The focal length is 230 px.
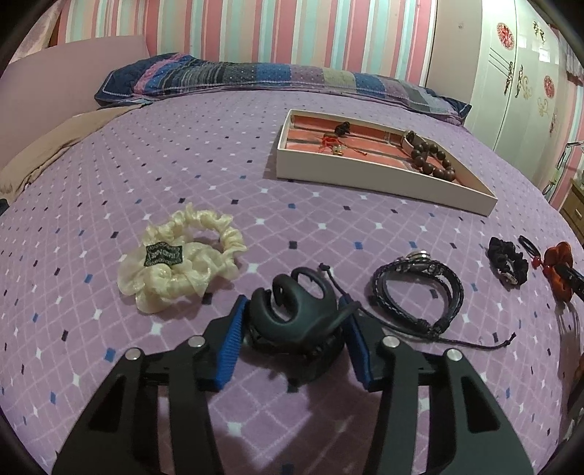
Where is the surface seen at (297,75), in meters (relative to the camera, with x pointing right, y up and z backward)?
(0.024, 0.792, -0.875)

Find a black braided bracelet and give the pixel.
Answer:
[416, 289]

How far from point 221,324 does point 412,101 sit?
138.9 centimetres

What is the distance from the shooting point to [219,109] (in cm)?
55.3

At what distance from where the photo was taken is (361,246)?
0.178 metres

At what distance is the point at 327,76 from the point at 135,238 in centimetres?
112.9

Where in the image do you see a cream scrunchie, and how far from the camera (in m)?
(183, 263), 0.131 m

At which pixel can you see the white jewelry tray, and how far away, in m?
(383,179), 0.235 m

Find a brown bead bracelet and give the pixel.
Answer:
(434,161)

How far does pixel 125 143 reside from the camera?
0.346m

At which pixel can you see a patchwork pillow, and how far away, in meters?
[256, 77], 0.860 meters

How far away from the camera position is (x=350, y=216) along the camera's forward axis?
0.207m

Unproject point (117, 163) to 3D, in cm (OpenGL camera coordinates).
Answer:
(-29.0, 12.6, -27.3)

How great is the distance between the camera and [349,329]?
0.092 metres

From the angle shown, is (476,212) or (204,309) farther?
(476,212)

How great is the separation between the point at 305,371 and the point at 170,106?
2.876 feet

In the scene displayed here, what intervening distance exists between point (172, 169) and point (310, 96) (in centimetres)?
77.0

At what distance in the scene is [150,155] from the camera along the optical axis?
0.294 m

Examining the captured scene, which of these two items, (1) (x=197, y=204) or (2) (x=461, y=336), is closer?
(2) (x=461, y=336)

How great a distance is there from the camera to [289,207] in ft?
0.687

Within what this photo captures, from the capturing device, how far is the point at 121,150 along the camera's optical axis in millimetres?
319

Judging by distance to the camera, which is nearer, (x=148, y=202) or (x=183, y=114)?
(x=148, y=202)
